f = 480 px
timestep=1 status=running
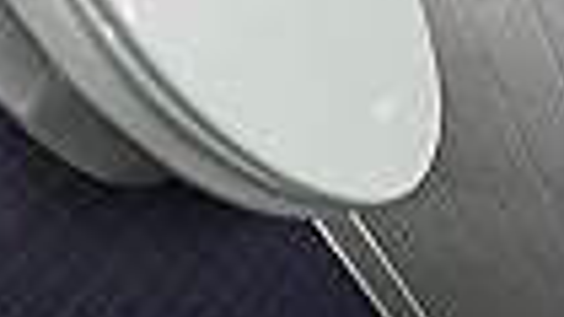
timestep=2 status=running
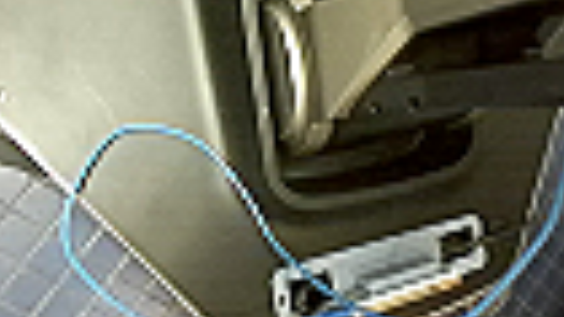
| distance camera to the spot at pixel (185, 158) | 14.9 inches |
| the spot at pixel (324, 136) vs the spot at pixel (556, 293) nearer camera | the spot at pixel (324, 136) |
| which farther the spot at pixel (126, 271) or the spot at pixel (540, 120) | the spot at pixel (126, 271) |
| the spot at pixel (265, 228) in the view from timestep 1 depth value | 39.0 inches |
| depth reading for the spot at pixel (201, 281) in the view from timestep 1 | 34.5 inches |
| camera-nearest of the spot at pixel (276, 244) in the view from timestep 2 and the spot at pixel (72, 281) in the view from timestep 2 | the spot at pixel (276, 244) in the view from timestep 2 |
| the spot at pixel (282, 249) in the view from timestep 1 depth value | 40.0 inches |
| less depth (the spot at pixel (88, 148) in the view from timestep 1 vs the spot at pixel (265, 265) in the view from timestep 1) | the spot at pixel (88, 148) in the view from timestep 1 |
